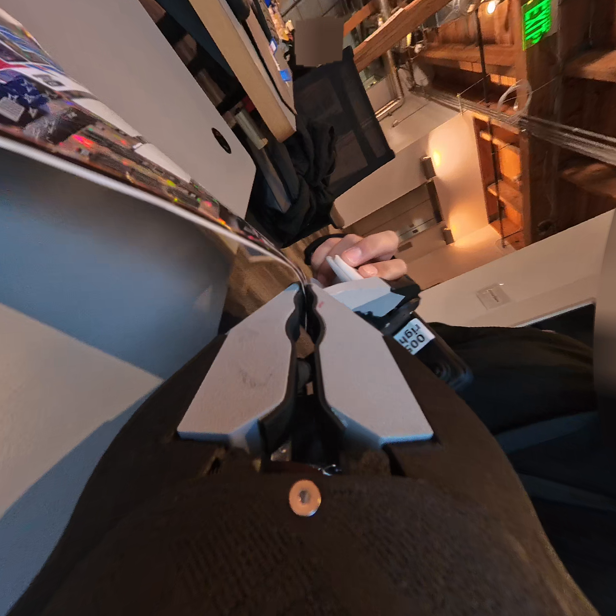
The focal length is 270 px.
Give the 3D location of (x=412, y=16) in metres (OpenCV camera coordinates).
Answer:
(1.050, -2.946, 2.758)

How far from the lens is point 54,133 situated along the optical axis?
0.272 feet

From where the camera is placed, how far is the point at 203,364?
8.3 centimetres

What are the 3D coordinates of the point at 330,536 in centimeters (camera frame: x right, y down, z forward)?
(0.4, 3.8, 4.5)

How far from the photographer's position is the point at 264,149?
2.860ft

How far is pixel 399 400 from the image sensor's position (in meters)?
0.073

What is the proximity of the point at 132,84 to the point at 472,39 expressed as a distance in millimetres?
6164

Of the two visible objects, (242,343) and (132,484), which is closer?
(132,484)

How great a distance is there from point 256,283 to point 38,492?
316mm

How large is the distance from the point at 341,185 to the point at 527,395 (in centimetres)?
115.2

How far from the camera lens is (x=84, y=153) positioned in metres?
0.085

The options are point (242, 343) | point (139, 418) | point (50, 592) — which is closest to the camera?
point (50, 592)

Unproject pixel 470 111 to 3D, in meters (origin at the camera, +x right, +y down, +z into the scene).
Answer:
(2.560, -3.098, 4.302)

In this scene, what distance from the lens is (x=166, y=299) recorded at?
16.6 cm

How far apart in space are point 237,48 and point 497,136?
5.720m

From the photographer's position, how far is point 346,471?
0.227 m

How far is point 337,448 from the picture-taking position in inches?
2.98

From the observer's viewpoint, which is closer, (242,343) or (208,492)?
(208,492)

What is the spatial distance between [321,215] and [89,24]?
937 millimetres

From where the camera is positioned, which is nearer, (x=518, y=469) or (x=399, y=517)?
(x=399, y=517)

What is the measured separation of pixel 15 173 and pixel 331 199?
3.457 feet

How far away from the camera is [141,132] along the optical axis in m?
0.216

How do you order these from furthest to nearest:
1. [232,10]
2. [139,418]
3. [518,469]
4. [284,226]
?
[284,226] → [232,10] → [518,469] → [139,418]
